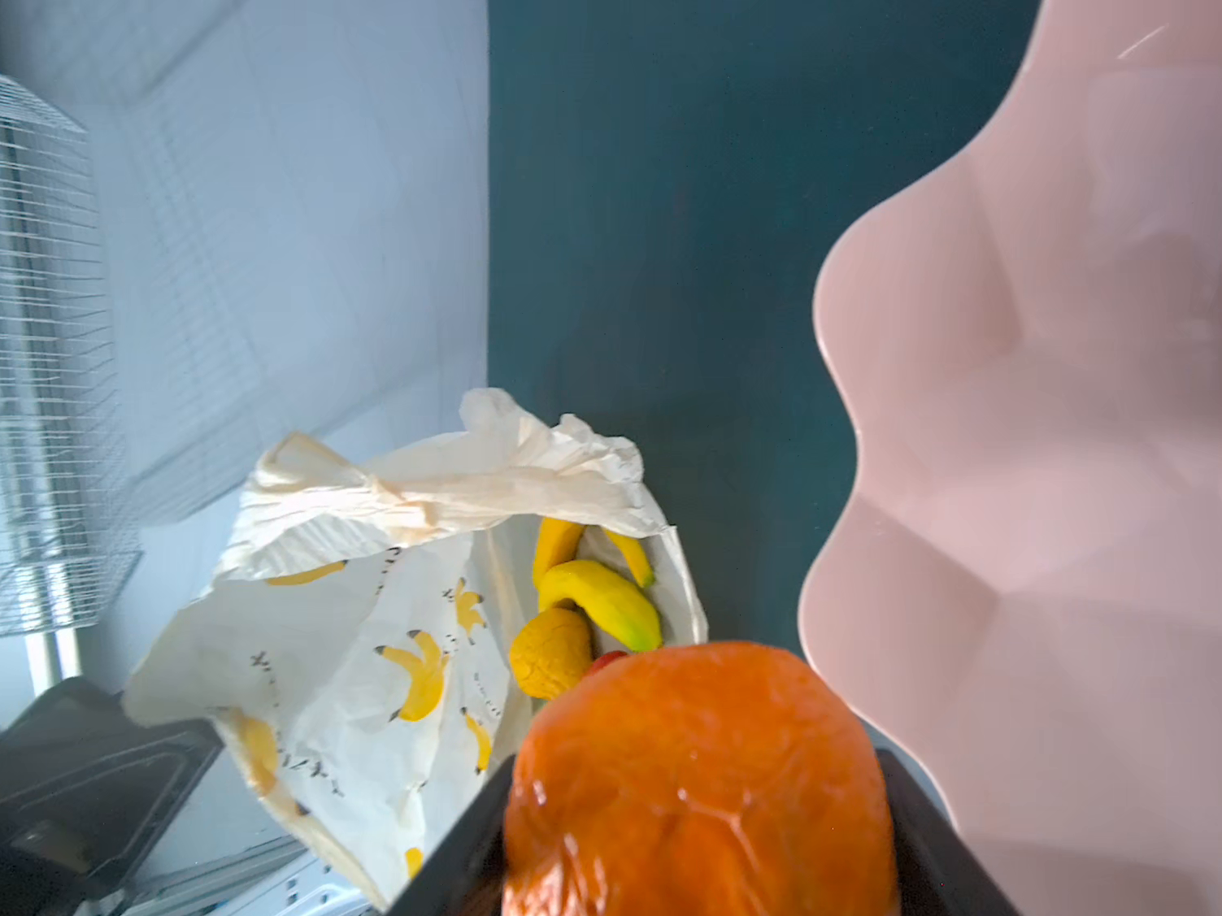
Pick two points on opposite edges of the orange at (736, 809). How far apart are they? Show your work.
True span ≈ 5.1 cm
Opposite edges: (507, 809), (888, 809)
Apparent span = 888 − 507 = 381 px
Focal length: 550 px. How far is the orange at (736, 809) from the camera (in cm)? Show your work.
Distance from the camera = focal length × true span / apparent span = 550 × 5.1 / 381 = 7.4 cm
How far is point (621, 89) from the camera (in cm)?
36.6
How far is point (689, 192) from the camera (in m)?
0.31
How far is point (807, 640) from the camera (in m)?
0.15
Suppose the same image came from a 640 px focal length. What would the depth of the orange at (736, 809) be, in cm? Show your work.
Distance from the camera = focal length × true span / apparent span = 640 × 5.1 / 381 = 8.6 cm
